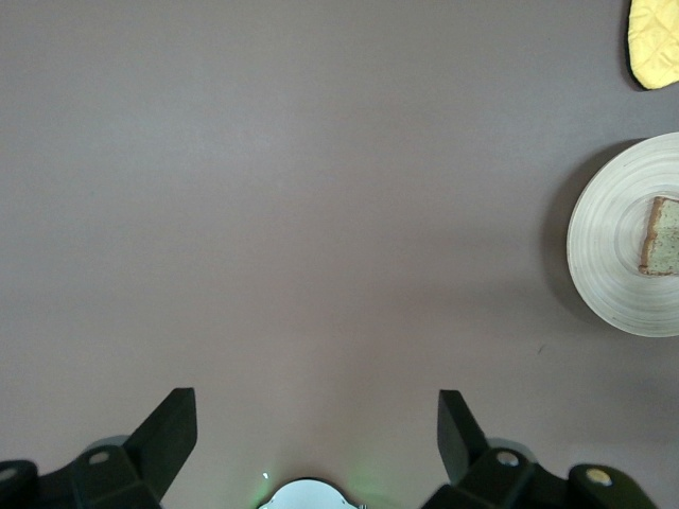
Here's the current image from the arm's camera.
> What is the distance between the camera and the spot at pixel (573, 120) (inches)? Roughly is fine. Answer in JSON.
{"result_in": 24}
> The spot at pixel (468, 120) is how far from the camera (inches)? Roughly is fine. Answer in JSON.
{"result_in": 24}
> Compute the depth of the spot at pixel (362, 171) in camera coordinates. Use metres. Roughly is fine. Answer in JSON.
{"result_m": 0.62}
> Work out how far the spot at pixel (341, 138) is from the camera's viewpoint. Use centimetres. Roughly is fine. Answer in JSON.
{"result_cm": 61}
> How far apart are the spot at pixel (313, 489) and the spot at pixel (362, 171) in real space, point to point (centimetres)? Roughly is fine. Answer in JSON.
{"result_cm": 54}
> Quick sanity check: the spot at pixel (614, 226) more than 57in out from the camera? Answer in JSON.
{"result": false}
